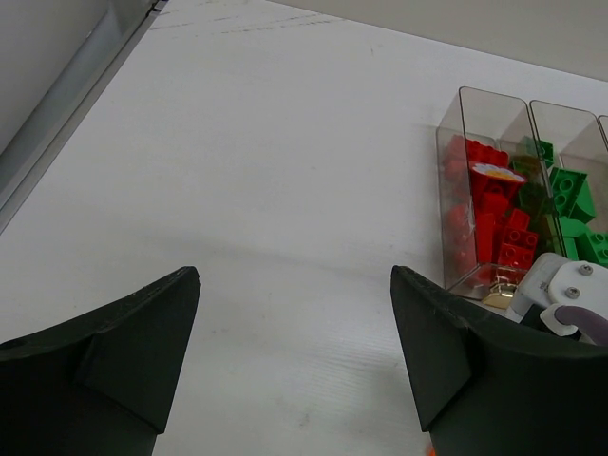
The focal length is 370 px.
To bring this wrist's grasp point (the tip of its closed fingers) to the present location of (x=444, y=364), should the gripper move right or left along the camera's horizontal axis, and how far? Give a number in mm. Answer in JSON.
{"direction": "right", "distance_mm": 40}

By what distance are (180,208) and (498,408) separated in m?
0.327

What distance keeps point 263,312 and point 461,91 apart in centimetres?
31.9

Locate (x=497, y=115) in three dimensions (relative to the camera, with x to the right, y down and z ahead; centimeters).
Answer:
(22.0, -13.6, 42.5)

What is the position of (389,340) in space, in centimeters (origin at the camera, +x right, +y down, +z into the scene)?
(6.9, 9.0, 31.2)

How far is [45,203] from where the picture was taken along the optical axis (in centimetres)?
33.4

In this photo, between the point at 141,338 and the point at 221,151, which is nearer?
the point at 141,338

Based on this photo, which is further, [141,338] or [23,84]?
[23,84]

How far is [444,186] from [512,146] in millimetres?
102

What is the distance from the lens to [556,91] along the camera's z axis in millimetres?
530

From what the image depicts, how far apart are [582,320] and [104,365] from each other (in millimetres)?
185

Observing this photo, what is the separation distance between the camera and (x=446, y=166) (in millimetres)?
394

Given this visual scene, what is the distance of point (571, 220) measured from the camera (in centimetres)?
35.8

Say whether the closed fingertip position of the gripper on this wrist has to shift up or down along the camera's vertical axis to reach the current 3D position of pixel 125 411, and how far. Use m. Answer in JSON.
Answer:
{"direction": "down", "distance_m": 0.028}

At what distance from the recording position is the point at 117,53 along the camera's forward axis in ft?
1.502

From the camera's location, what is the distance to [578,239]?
0.346m

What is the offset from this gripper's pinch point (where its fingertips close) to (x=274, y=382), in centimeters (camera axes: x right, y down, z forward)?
(-1.9, 9.7, 13.3)

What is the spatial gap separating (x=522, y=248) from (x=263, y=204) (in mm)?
243

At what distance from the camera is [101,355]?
0.263 feet

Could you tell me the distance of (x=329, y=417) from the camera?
0.275 meters

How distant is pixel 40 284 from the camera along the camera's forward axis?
0.296 metres

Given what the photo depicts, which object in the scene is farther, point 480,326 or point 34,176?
point 34,176

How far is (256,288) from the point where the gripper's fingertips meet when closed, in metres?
0.177

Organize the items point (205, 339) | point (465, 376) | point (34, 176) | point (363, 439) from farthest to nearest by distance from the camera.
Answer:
1. point (34, 176)
2. point (205, 339)
3. point (363, 439)
4. point (465, 376)

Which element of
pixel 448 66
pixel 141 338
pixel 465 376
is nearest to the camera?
pixel 465 376

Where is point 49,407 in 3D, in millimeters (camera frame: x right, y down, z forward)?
(-45, 31, 65)

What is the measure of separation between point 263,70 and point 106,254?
0.960 feet
